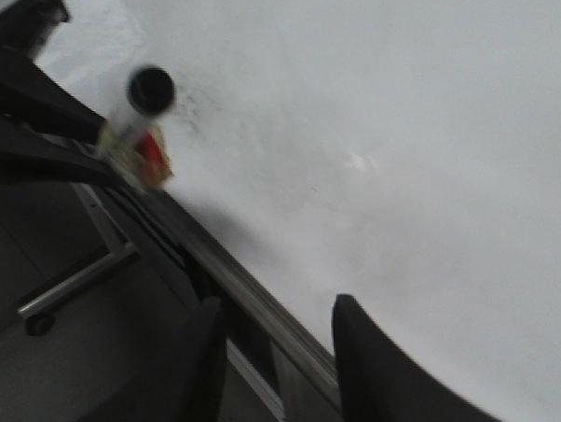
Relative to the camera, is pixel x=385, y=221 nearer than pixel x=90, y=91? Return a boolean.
true
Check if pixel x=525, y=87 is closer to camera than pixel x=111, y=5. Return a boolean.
true
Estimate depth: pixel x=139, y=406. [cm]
6.9 centimeters
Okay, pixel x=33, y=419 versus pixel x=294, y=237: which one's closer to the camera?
pixel x=294, y=237
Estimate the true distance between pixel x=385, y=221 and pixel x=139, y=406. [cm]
18.0 centimeters
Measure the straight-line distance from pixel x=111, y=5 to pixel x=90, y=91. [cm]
7.7 centimeters
